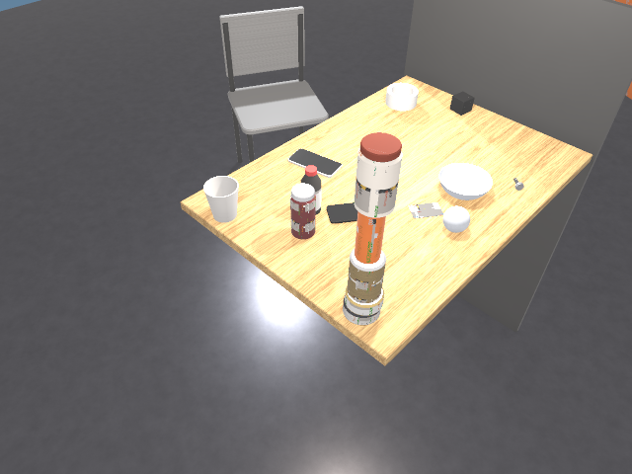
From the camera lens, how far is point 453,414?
2.02m

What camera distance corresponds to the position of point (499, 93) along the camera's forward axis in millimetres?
1778

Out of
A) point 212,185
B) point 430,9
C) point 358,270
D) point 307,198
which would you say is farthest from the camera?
point 430,9

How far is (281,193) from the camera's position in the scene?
4.945 ft

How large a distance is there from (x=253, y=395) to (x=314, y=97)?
60.76 inches

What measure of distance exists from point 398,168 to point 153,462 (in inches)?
59.50

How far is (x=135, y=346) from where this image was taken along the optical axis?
2.23m

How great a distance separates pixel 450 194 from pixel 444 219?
0.12m

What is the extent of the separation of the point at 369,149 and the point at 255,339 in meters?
1.53

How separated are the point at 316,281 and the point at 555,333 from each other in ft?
4.86

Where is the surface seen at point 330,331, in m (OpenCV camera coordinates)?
(0.061, 0.403, 2.290)

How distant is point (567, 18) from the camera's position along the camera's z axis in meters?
1.51

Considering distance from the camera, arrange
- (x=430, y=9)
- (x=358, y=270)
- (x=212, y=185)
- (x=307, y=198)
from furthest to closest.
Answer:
(x=430, y=9)
(x=212, y=185)
(x=307, y=198)
(x=358, y=270)

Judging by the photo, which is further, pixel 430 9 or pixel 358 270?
pixel 430 9

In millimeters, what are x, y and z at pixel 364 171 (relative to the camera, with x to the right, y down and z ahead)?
(82, -110, 900)

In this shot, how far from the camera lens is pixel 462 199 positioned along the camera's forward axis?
147.5 centimetres

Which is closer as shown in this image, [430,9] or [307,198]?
[307,198]

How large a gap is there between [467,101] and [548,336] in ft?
3.68

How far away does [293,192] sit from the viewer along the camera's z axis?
50.70 inches

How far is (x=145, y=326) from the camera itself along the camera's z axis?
90.56 inches

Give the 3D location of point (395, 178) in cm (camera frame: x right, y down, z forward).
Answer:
(13.5, -10.0, 91.0)

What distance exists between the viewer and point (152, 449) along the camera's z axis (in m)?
1.92
